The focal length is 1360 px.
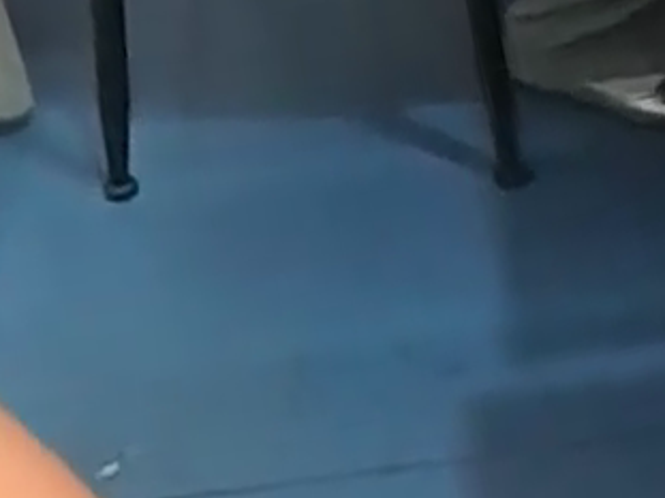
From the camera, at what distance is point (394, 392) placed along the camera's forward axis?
126.1cm

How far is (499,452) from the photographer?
1.21m

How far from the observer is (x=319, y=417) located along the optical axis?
126.5cm

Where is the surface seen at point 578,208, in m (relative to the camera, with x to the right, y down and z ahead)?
(0.243, -0.040, 1.343)

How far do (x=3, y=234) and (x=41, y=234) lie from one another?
1.37 inches

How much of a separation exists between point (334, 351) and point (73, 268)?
29.6 cm

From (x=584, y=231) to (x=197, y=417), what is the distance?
1.308 ft

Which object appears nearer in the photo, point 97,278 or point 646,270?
point 646,270

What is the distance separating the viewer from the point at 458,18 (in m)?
1.90

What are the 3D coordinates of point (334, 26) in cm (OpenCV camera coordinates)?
(0.6, -31.3, 196.2)

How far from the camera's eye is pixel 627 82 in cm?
141.4

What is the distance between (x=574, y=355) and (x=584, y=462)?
10.2 cm

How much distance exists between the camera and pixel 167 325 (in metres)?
1.36

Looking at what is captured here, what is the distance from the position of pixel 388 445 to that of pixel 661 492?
9.76 inches

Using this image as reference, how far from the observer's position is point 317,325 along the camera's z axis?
1.31 m

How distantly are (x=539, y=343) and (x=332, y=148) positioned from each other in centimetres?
32.1

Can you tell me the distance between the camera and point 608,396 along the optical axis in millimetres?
1204

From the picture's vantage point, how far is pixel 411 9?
1.91 m

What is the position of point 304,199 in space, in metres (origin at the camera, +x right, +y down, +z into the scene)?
(-0.025, -0.049, 1.403)
